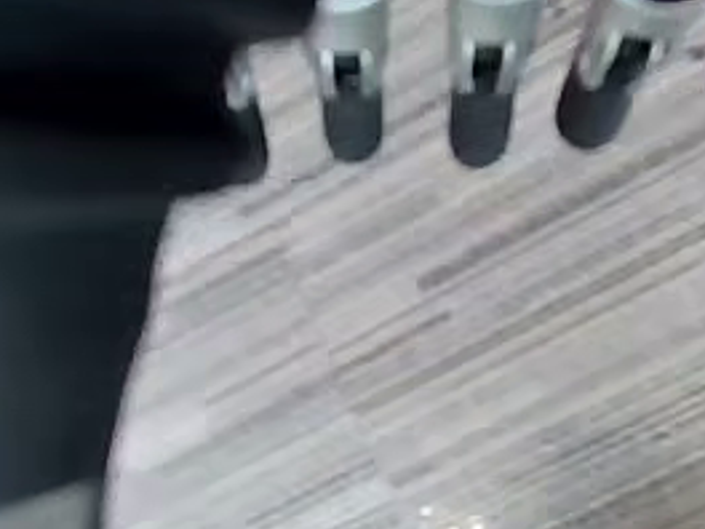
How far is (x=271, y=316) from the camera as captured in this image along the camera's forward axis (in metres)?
0.636

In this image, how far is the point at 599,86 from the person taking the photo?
178 millimetres

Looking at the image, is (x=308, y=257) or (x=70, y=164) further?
(x=308, y=257)

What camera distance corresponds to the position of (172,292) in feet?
2.137

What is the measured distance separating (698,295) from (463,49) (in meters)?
0.476

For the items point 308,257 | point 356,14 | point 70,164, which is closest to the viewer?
point 70,164

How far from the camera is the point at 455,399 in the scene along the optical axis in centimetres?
61.2

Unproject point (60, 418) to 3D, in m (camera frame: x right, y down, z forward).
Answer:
(-0.026, 0.014, 0.072)

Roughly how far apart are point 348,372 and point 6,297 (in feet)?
1.864

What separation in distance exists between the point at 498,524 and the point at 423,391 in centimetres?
11.8

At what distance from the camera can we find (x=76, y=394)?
0.071 m

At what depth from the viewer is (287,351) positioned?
634 mm

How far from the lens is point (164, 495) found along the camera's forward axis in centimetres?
65.8

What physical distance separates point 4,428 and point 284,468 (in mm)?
585

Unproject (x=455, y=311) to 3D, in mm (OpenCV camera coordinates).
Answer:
(78, 36, 608)

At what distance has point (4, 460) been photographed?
7.6cm

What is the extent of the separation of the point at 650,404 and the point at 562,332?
0.083 metres

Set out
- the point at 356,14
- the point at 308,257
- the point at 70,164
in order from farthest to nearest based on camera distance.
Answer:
the point at 308,257 > the point at 356,14 > the point at 70,164

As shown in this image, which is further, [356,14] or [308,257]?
[308,257]

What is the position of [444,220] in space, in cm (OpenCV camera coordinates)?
(6.9, -3.2, 60.6)

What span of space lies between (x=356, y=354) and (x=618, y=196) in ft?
0.739

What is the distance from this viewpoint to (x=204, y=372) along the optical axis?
649 millimetres
